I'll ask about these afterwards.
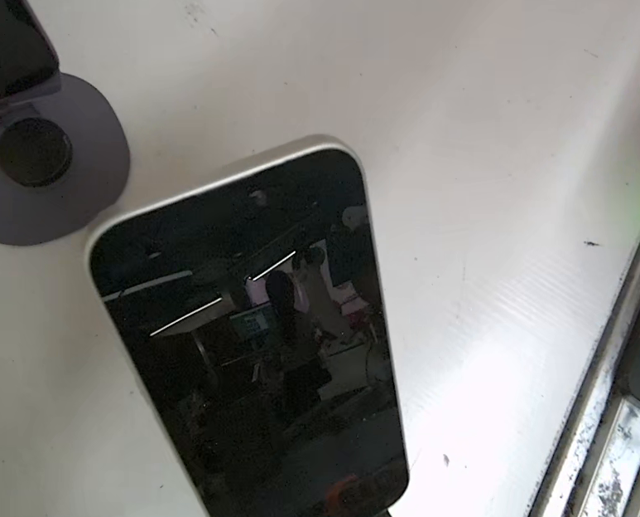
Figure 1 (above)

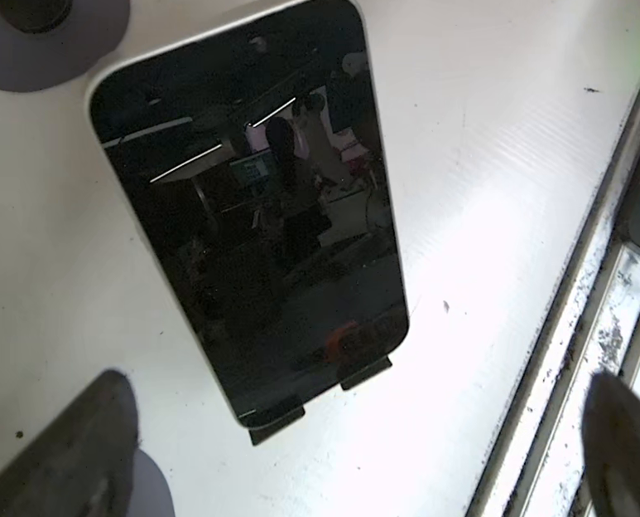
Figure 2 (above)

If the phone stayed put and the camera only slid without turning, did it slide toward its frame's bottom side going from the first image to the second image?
yes
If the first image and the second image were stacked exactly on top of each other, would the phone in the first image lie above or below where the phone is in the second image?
below
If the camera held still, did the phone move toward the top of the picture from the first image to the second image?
yes
